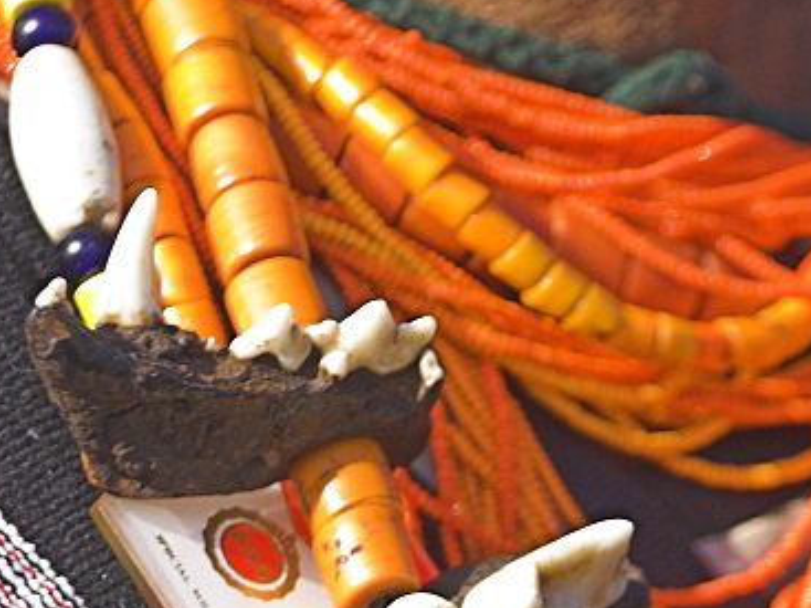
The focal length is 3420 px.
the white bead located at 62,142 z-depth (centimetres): 44
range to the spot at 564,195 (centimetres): 50
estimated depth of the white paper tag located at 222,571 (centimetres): 44
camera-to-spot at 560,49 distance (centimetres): 50
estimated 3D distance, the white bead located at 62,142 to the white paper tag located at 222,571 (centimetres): 6
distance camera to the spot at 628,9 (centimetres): 51
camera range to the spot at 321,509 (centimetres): 44
